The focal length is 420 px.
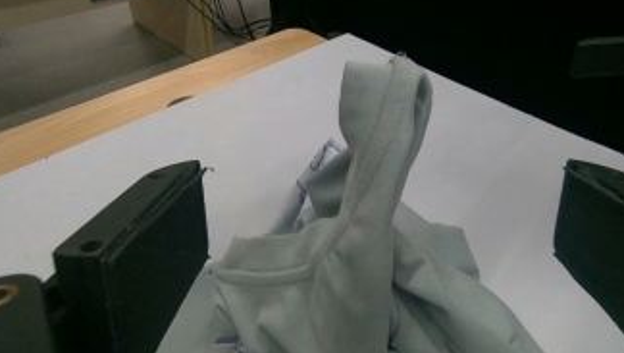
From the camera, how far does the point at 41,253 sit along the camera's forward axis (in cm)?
30.1

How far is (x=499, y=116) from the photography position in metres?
0.439

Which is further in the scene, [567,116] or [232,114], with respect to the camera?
[567,116]

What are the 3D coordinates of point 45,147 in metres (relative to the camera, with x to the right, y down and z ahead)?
(-0.257, -0.029, 0.415)

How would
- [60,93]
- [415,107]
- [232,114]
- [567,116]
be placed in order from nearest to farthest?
[415,107] → [232,114] → [567,116] → [60,93]

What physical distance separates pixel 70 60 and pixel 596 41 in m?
1.890

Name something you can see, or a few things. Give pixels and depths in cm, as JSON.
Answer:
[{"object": "peak", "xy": [388, 118], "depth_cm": 14.6}]

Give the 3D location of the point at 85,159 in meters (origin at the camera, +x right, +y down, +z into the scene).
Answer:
(-0.196, -0.016, 0.374)

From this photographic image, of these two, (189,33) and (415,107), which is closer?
(415,107)

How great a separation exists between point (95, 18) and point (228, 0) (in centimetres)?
64.7

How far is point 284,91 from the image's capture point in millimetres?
465

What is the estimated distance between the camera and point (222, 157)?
381 millimetres

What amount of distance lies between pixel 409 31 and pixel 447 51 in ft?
0.371

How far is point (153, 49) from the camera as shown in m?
1.800

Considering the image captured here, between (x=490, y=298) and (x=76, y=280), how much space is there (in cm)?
20.8

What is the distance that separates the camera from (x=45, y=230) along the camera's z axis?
316mm

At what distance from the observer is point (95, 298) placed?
0.064m

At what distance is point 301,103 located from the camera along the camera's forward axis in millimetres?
449
